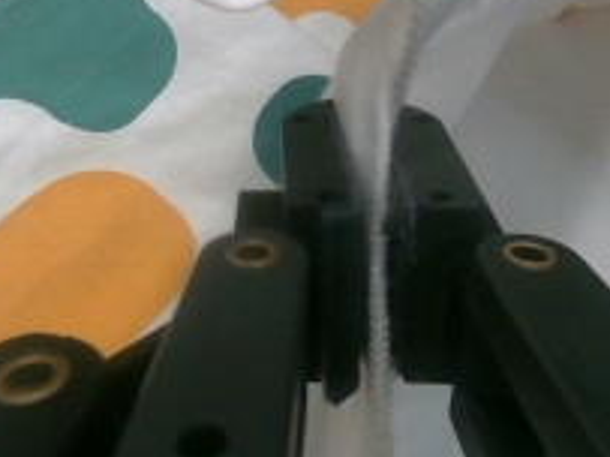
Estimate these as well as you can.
[request] How far is point [551, 190] from point [142, 242]?
[A] 11.0 inches [B] 6.1 inches [C] 19.7 inches
[reply] B
[request] Distance of point [10, 347] from the lens?
[A] 2.7 inches [B] 4.6 inches
[reply] A
[request] How far does the camera sit from point [202, 326]?
[A] 11.4 inches [B] 5.6 inches [C] 1.3 inches [D] 2.7 inches
[reply] D
[request] Report the depth value at point [127, 220].
[A] 5.3 inches [B] 9.5 inches
[reply] B
[request] I need the actual distance from point [127, 220] to point [10, 347], not the on-screen one.
[A] 6.9 inches [B] 29.3 inches [C] 3.4 inches [D] 14.3 inches
[reply] A
[request] I'm checking: point [551, 190] further than 5 inches from the camera?
[A] No [B] Yes
[reply] B
